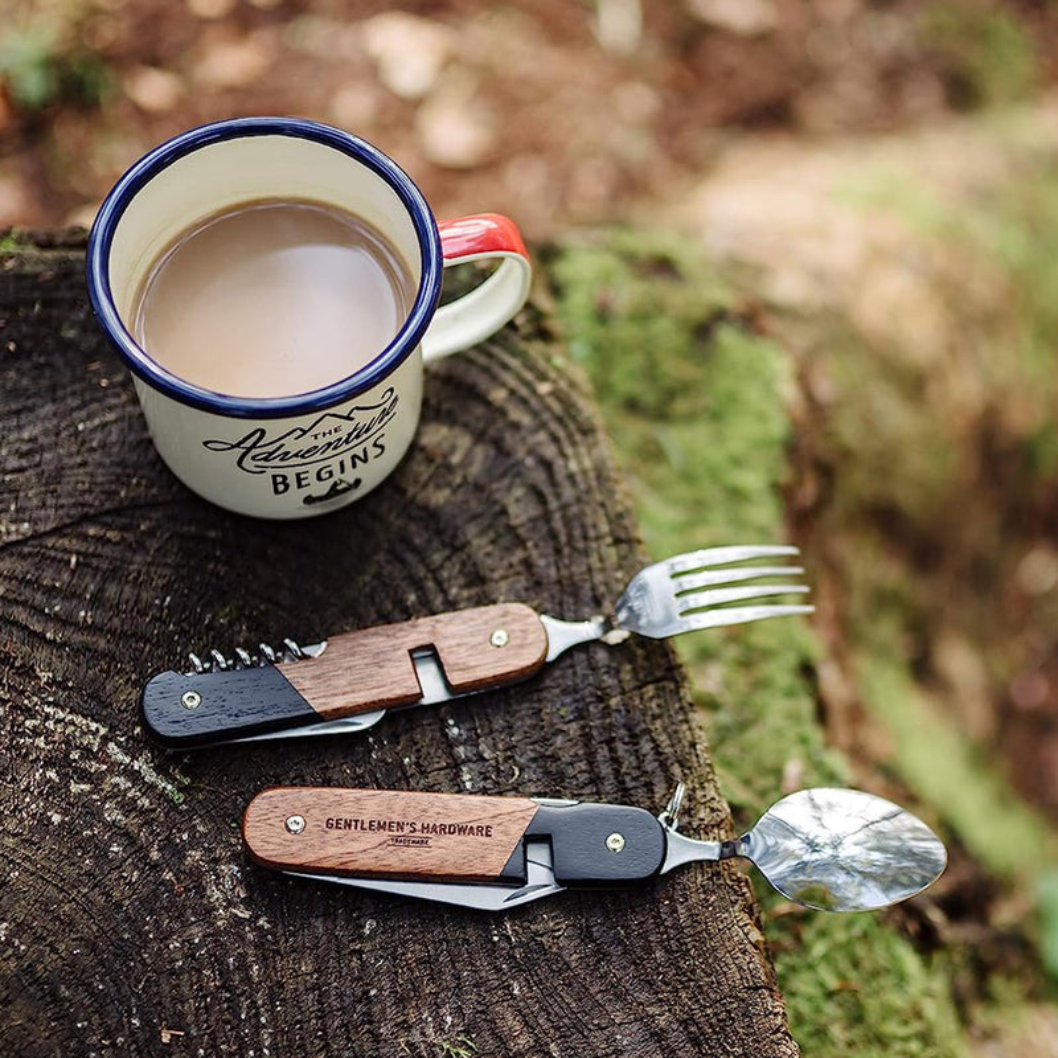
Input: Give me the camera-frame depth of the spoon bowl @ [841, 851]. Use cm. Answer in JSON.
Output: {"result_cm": 48.6}
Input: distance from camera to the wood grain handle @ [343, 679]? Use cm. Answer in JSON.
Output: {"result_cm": 48.0}
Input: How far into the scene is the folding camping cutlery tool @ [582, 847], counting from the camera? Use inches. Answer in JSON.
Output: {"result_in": 18.4}
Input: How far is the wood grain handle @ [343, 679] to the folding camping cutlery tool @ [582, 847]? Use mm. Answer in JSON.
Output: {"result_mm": 79}
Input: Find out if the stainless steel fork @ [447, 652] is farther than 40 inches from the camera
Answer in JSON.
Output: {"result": false}
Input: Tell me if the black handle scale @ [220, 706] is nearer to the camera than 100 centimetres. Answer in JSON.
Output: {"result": true}
